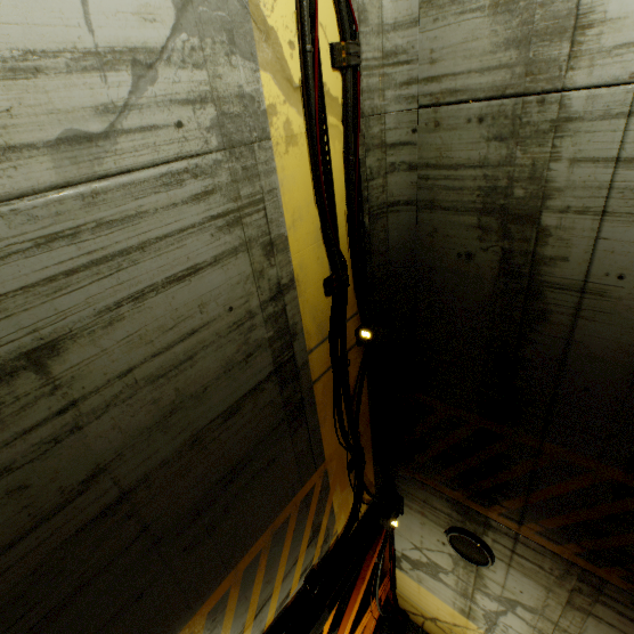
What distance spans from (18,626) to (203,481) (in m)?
1.37

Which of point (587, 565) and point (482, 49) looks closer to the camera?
point (482, 49)

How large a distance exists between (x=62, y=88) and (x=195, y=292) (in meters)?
1.38

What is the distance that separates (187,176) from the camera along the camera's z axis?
2.42 meters

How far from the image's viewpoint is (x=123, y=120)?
6.69 ft

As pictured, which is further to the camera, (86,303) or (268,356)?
(268,356)

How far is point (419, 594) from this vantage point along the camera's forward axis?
29.4 feet

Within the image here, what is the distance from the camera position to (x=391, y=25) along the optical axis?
3493mm

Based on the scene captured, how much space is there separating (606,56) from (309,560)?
251 inches

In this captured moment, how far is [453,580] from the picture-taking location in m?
7.70

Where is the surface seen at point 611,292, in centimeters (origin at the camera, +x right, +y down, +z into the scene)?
(278, -24, 352)

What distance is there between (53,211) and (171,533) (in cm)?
266

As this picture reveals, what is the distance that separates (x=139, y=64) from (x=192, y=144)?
495 millimetres

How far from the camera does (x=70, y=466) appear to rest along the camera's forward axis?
228cm

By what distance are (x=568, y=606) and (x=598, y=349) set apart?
4811 mm

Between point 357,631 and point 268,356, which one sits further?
point 357,631

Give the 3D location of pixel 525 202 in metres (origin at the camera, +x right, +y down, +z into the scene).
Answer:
(2.03, -1.13, 3.60)

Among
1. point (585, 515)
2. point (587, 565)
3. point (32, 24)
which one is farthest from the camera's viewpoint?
point (587, 565)

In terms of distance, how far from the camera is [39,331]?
6.46ft

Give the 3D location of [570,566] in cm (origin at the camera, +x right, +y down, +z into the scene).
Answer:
(370, 363, 549)

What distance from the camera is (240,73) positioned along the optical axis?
2543mm

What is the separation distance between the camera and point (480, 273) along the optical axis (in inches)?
166

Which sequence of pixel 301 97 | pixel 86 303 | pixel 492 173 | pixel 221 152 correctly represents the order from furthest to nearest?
pixel 492 173
pixel 301 97
pixel 221 152
pixel 86 303
